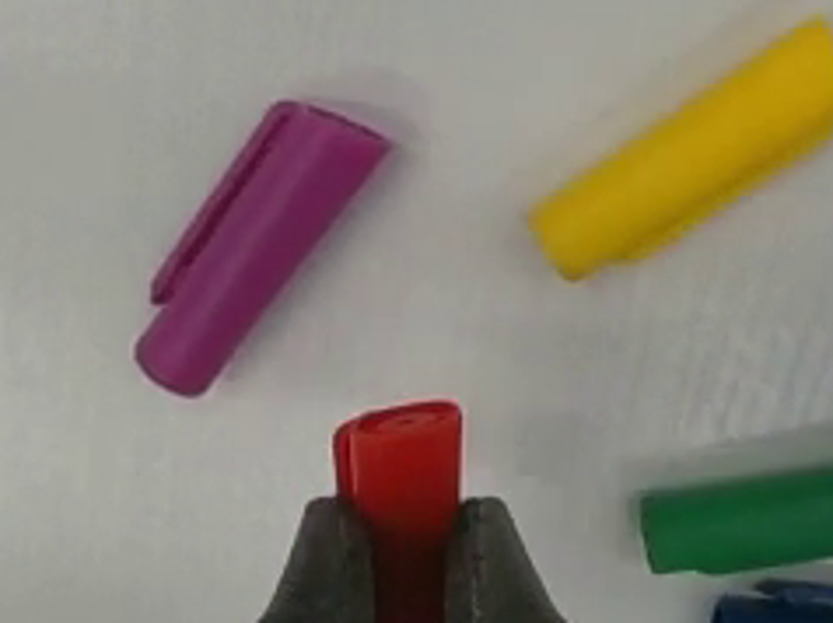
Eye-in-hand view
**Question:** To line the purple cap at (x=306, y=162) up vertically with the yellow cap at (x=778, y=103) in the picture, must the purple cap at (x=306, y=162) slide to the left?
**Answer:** no

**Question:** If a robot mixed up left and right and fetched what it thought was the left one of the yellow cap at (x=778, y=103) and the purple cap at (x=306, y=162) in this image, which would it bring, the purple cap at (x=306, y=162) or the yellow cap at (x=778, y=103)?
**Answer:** the yellow cap

